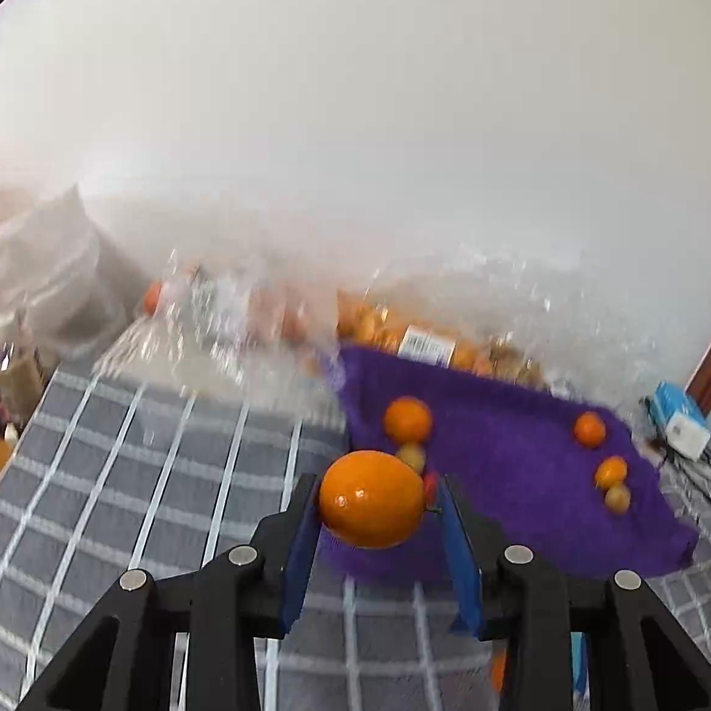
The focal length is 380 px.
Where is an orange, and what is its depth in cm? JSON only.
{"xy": [370, 500], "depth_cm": 10.1}
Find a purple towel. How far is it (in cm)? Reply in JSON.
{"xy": [515, 456], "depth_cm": 33.2}
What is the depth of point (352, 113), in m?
0.357
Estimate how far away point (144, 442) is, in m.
0.222
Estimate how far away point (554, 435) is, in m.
0.382
